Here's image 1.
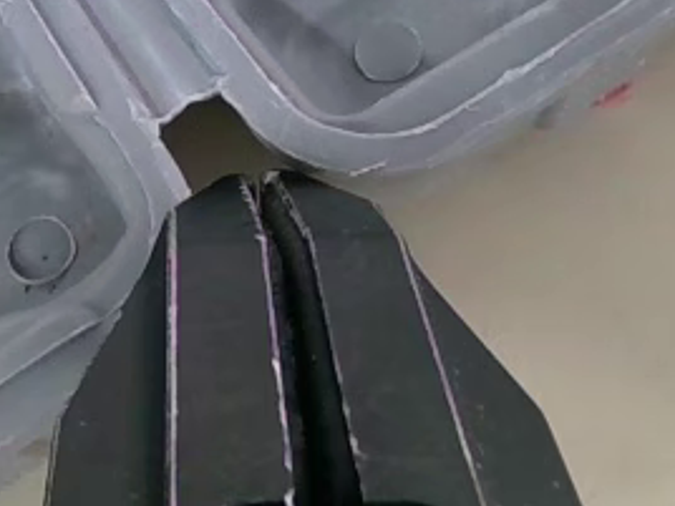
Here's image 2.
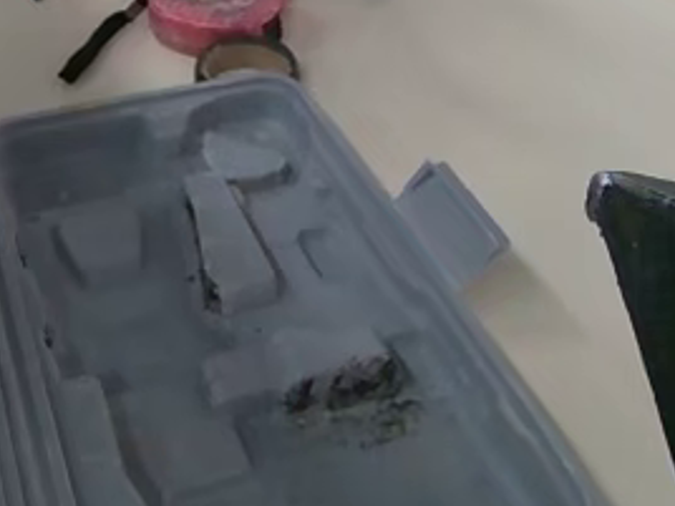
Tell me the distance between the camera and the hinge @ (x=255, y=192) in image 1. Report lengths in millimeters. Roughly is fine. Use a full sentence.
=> The camera sees the hinge @ (x=255, y=192) in image 1 at a depth of 96 mm.
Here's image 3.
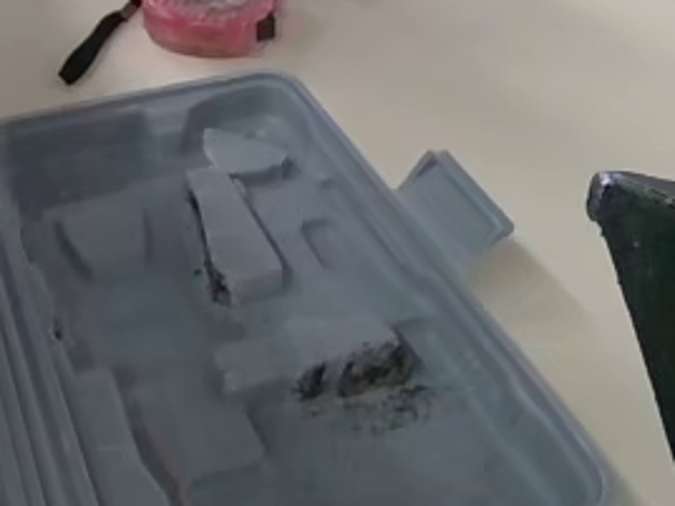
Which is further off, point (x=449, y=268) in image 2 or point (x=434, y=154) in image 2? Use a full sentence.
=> Given point (x=449, y=268) in image 2 and point (x=434, y=154) in image 2, the farther one from the lens is point (x=434, y=154) in image 2.
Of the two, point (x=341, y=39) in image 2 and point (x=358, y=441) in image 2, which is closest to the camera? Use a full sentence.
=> Looking at point (x=341, y=39) in image 2 and point (x=358, y=441) in image 2, what sits nearer the lens is point (x=358, y=441) in image 2.
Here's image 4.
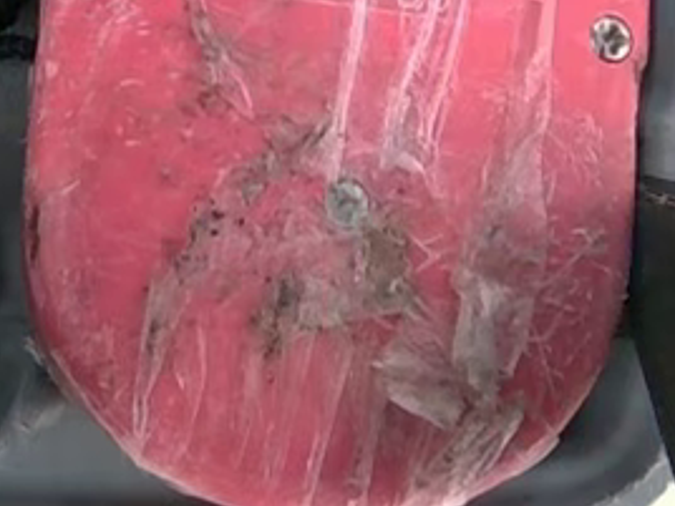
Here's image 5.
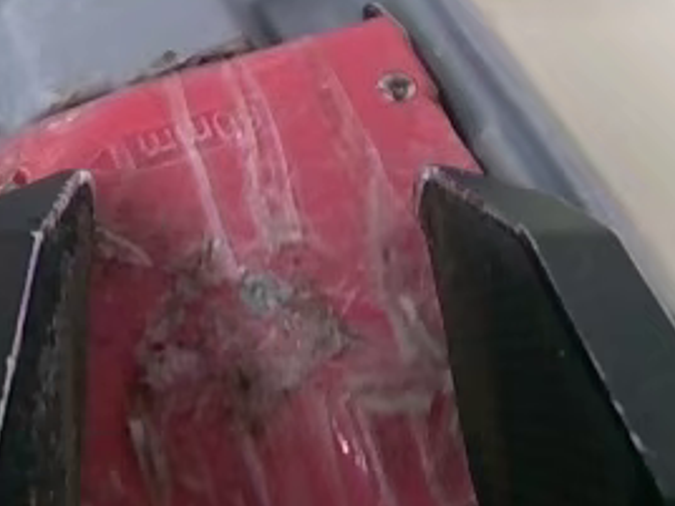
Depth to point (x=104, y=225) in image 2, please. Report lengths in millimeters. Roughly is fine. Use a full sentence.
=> The estimated depth of point (x=104, y=225) in image 2 from the camera is 306 mm.
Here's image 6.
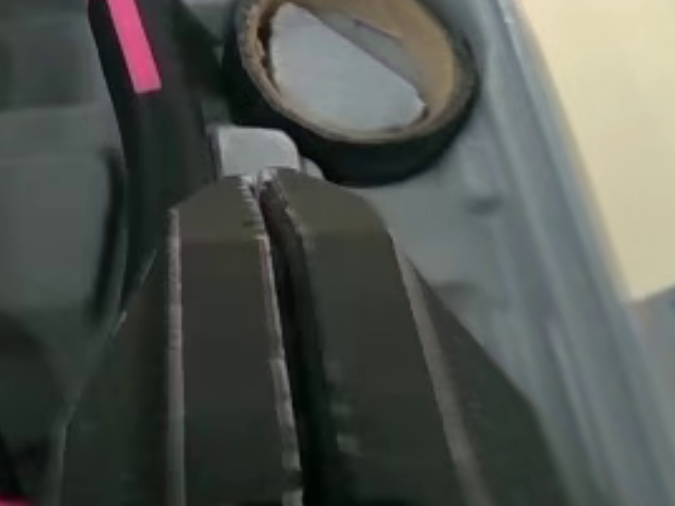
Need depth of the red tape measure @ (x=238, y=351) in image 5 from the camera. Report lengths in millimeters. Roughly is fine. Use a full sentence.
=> The distance from the camera to the red tape measure @ (x=238, y=351) in image 5 is 97 mm.
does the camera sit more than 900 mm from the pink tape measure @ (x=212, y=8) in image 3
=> No
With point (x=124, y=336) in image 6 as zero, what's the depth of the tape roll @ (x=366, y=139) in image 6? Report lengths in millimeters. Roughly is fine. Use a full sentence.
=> Behind point (x=124, y=336) in image 6, at a greater camera distance, sits the tape roll @ (x=366, y=139) in image 6, by 86 mm.
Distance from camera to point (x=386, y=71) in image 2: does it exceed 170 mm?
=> Yes
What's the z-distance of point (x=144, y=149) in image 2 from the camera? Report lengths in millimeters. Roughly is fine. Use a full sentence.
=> From where the picture was taken, point (x=144, y=149) in image 2 is about 334 mm away.
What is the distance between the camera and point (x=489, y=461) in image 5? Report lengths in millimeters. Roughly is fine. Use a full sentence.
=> Relative to the camera, point (x=489, y=461) in image 5 sits at a depth of 85 mm.
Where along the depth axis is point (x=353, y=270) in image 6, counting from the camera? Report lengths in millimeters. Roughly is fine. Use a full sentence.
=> Point (x=353, y=270) in image 6 lies at roughly 72 mm from the camera.
